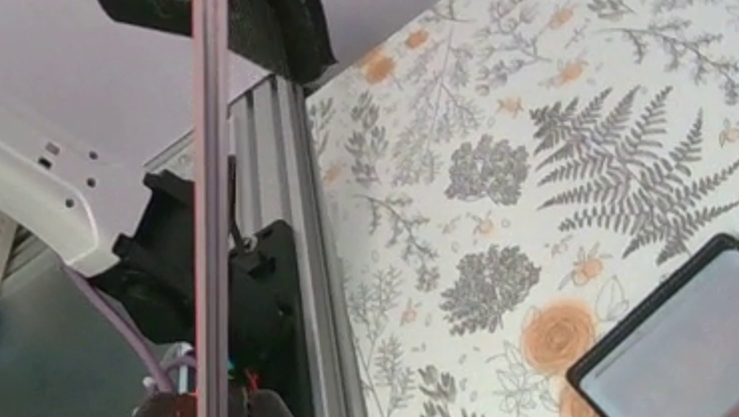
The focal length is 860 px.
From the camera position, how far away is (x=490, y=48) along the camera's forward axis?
65.3cm

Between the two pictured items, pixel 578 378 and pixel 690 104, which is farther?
pixel 690 104

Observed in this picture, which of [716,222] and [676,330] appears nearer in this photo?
[676,330]

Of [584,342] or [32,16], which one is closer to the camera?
[584,342]

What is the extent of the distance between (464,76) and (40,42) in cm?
39.5

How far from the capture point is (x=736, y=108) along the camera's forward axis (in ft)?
1.638

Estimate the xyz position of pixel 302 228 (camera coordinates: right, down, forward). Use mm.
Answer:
(-53, 14, 654)

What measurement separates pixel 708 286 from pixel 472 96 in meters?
0.244

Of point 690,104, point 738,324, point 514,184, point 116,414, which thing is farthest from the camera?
point 116,414

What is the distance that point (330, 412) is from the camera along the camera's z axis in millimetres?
537

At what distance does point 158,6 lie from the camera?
0.499ft

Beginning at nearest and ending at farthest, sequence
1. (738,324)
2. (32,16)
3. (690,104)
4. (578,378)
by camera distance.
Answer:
(738,324), (578,378), (690,104), (32,16)

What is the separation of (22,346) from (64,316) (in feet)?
0.201

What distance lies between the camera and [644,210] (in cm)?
49.6

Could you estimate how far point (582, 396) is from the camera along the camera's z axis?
0.451m

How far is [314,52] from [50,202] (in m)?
0.393

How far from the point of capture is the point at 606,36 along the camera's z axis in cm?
58.8

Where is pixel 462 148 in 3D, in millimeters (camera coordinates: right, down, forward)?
(60, -42, 610)

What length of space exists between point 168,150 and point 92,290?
1.205 feet

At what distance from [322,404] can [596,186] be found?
207mm

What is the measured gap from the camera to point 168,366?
1.975 feet

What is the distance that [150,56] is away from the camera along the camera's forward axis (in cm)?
79.4

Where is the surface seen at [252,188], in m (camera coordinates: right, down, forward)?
(-0.102, -0.017, 0.732)
